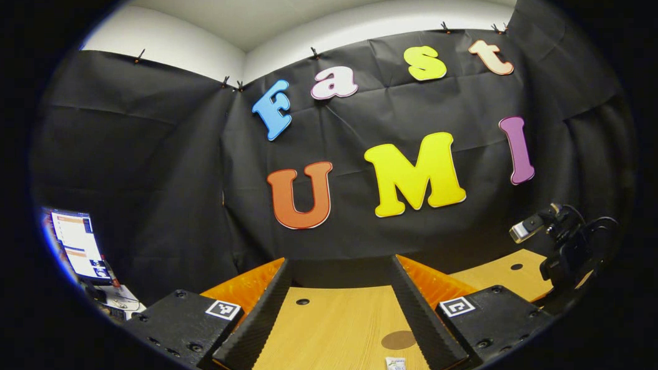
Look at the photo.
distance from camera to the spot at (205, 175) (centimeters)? 84.7 cm
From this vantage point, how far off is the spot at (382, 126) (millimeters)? 696 mm
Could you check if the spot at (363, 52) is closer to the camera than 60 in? yep
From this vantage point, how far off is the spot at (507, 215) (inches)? 21.2 in
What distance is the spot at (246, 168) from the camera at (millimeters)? 894 mm
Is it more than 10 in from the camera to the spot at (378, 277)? yep
